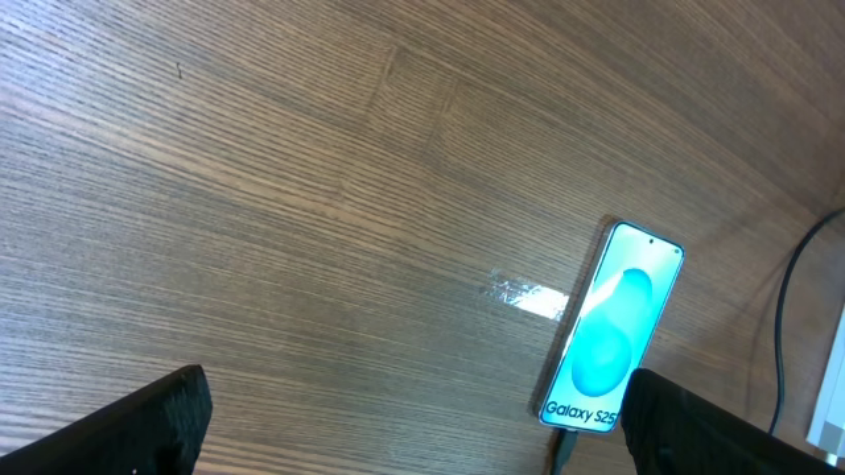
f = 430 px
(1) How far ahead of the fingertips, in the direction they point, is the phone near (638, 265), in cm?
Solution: 17.8 cm
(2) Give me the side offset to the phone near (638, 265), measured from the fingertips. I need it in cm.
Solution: 14.5 cm right
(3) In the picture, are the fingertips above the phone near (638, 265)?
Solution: no
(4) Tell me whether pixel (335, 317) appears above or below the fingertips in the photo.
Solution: above
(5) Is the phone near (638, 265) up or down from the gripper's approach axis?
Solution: down
